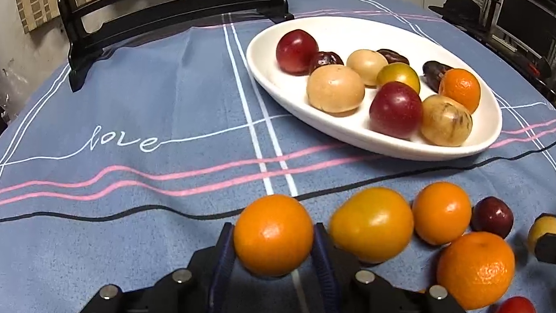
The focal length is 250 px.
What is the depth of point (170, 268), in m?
0.112
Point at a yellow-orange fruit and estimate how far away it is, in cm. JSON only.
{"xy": [371, 225], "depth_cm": 10.3}
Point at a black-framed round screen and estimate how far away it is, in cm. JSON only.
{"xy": [175, 4], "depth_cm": 31.5}
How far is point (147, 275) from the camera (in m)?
0.111
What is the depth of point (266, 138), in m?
0.177
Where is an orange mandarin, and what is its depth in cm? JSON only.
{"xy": [273, 235], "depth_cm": 9.9}
